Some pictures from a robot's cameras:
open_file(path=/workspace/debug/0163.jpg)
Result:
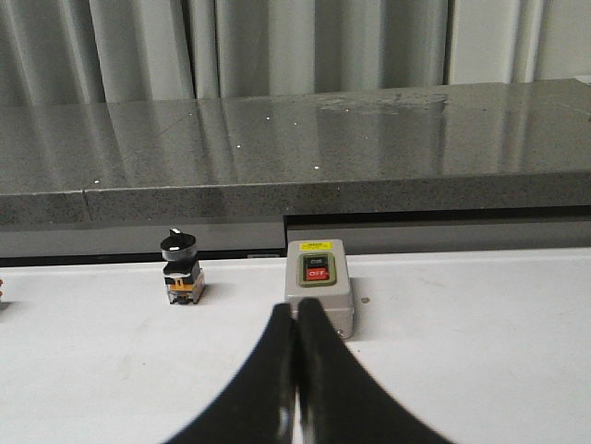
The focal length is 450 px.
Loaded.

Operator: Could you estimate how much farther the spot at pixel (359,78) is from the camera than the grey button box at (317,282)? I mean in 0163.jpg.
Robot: It's 72.6 centimetres farther away.
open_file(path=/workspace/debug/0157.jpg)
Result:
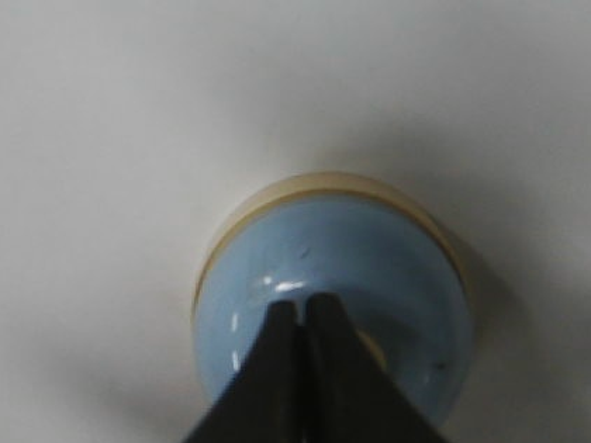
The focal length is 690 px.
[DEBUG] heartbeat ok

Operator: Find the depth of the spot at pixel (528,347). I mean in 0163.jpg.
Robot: Approximately 38.0 centimetres.
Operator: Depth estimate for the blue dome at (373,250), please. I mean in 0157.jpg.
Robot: 13.1 centimetres.
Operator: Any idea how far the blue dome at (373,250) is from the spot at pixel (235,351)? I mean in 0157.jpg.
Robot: They're about 3.2 centimetres apart.
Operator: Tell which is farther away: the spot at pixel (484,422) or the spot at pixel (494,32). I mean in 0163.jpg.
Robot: The spot at pixel (494,32) is further away.
